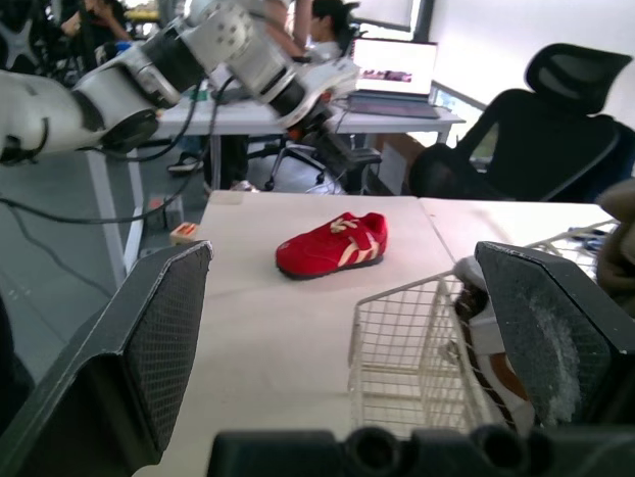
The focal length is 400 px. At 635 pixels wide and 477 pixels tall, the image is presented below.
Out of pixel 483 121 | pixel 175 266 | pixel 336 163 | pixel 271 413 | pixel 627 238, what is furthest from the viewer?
pixel 483 121

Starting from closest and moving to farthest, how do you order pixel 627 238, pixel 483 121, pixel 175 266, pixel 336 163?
pixel 175 266 < pixel 627 238 < pixel 336 163 < pixel 483 121

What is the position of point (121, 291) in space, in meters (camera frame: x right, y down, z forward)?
(-0.033, 0.009, 0.068)

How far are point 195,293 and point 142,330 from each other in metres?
0.02

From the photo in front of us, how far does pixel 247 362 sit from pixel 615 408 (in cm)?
38.2

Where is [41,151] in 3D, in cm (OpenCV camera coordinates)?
(-23.4, -7.3, 33.6)

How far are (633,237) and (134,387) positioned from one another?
23.5cm

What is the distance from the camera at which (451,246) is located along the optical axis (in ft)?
2.09

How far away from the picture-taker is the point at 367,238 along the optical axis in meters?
0.54

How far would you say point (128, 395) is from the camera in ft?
0.20

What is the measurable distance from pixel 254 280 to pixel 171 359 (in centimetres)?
45.8

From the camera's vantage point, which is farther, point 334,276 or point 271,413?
point 334,276

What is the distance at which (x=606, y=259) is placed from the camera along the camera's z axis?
222mm

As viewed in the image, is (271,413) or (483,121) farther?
(483,121)

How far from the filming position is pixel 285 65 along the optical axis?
411mm

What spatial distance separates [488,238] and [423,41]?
3.688ft

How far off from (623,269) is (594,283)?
0.620ft

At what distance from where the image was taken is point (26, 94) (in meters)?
0.32

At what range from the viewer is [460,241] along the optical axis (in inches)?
25.62

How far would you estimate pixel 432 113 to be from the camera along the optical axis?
4.801 feet

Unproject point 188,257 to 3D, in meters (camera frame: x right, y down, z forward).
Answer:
(-0.028, 0.004, 0.087)

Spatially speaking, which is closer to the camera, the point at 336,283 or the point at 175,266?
the point at 175,266

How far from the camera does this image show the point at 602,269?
22.5 centimetres
